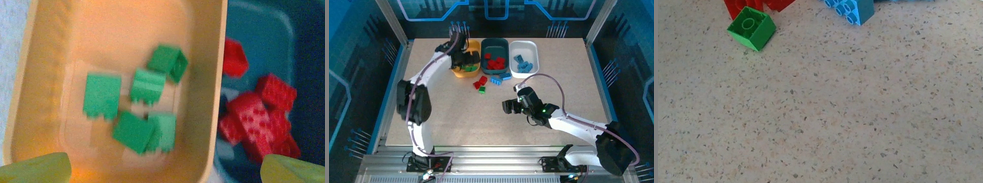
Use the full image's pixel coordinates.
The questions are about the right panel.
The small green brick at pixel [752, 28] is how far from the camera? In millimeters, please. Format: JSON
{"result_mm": 237}
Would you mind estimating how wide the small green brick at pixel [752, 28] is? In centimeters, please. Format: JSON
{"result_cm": 3.7}
